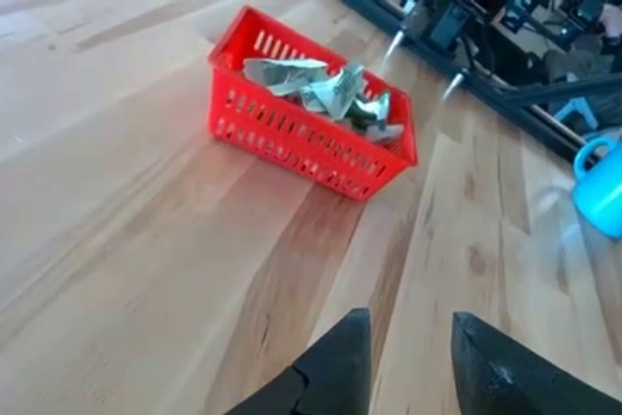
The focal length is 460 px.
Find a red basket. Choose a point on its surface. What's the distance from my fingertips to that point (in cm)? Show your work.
Where the fingertips would meet: at (418, 336), depth ≈ 11.0 cm
Red basket: at (255, 119), depth ≈ 30.0 cm
Ahead = object depth − fingertip depth = 30.0 − 11.0 = 19.0 cm
Right of the fingertips ≈ -9.0 cm
Down from the fingertips ≈ -11.0 cm
Total distance = √(ahead² + right² + down²) = √(19.0² + (-9.0)² + (-11.0)²) = 23.7 cm
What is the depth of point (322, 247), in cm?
30.9
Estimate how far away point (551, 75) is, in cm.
196.8
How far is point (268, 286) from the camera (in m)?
0.264
